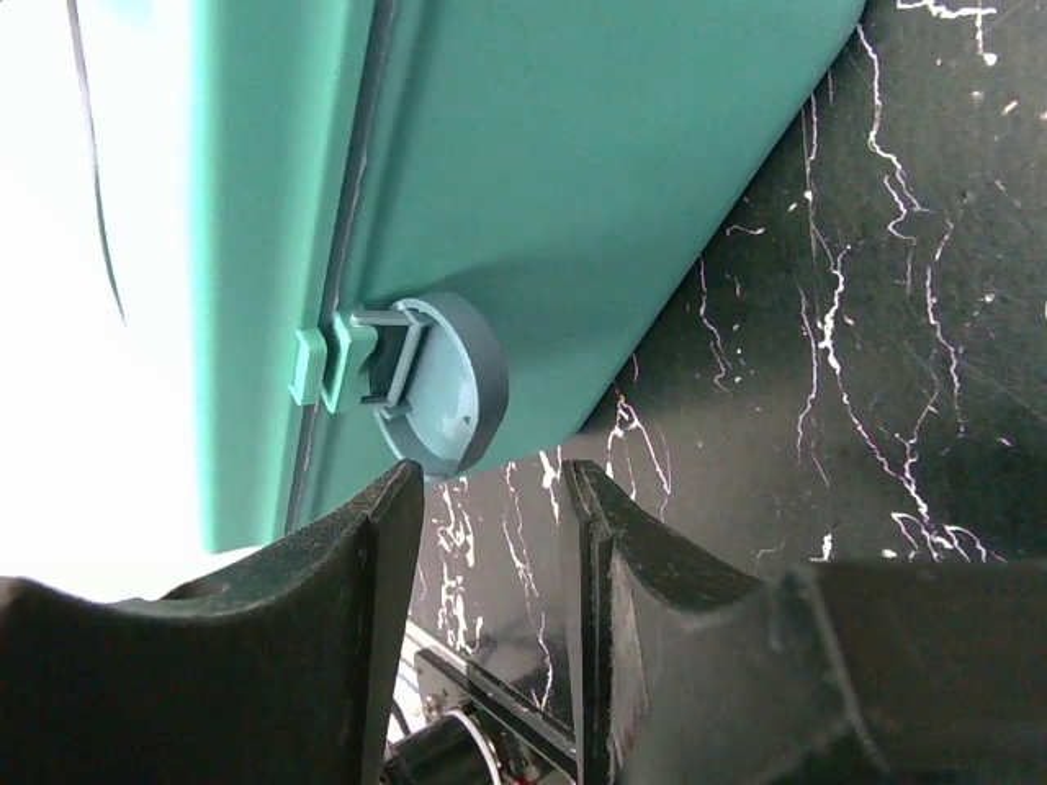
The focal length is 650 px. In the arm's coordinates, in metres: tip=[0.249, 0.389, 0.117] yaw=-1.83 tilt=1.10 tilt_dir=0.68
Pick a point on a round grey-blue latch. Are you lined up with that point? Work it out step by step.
Round grey-blue latch: pixel (442, 424)
Going straight down, the gripper lands at: (489, 470)
Gap right in the picture ≈ -0.010 m
Gap up in the picture ≈ 0.010 m
Picture right, in the arm's axes = (cos(yaw), sin(yaw)) = (cos(-1.83), sin(-1.83)) = (-0.256, -0.967)
Picture up, in the arm's axes = (-sin(yaw), cos(yaw)) = (0.967, -0.256)
Move = gap right × picture right + gap up × picture up = -0.010 × (-0.256, -0.967) + 0.010 × (0.967, -0.256) = (0.012, 0.007) m
Goal = tip + move = (0.249, 0.389) + (0.012, 0.007) = (0.261, 0.396) m
Length of the move = √(0.012² + 0.007²) = 0.014 m
Lined up (within 0.02 m)? 0.014 < 0.02, so yes
